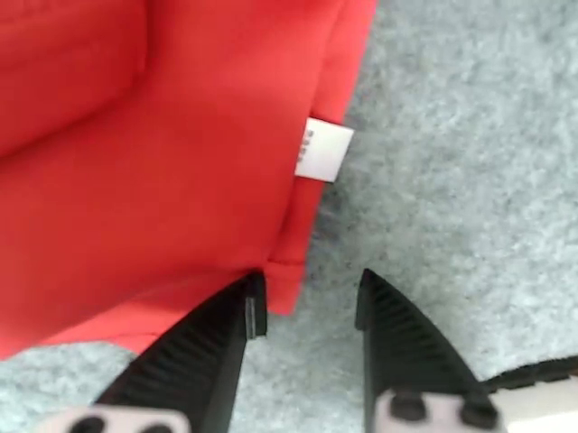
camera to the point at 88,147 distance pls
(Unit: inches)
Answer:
3.8
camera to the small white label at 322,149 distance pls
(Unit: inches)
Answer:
4.2
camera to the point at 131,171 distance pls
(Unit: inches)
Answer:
4.0
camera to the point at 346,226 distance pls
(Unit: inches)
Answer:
4.8
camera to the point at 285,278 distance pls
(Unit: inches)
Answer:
5.0
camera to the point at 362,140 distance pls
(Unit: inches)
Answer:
4.3
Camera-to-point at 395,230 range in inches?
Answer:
4.9
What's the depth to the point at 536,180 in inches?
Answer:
4.7
